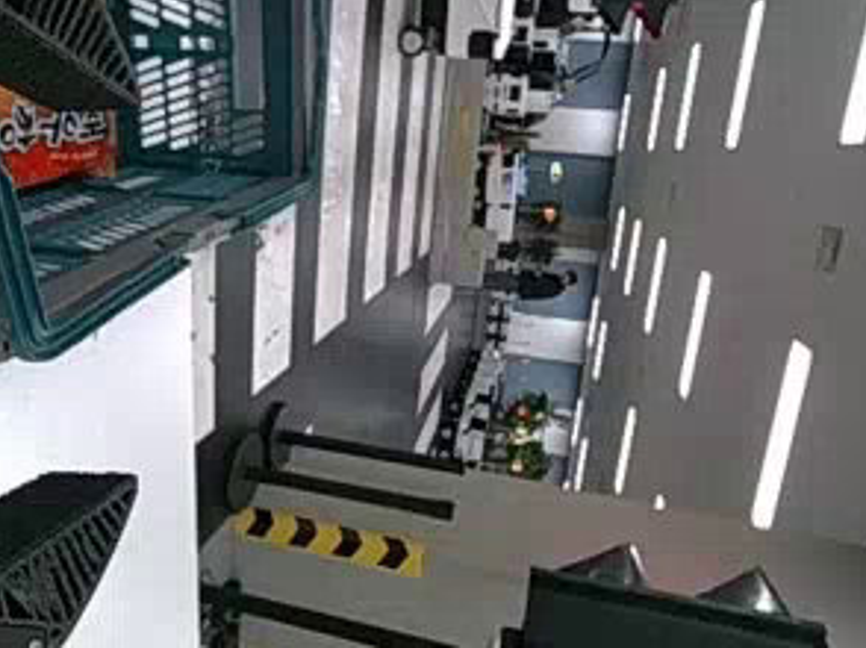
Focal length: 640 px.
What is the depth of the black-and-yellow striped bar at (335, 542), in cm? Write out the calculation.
Real span ≈ 78.7 cm
Endpoints: (236, 521), (423, 561)
Apparent span = √((423 - 236)² + (561 - 521)²) = 191 px
Distance = focal length · real span / apparent span = 640 · 78.7 / 191 = 263.7 cm
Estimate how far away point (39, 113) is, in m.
0.358
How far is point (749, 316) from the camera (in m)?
4.729
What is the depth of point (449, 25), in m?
4.110
